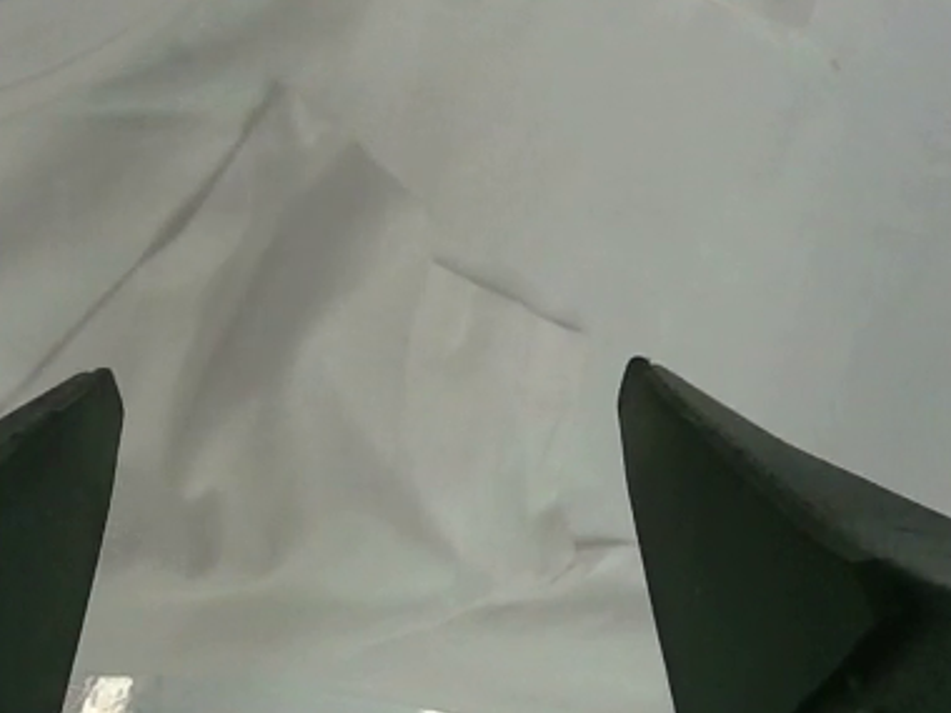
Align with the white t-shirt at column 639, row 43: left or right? right
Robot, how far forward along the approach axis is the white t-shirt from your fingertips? 0.202 m
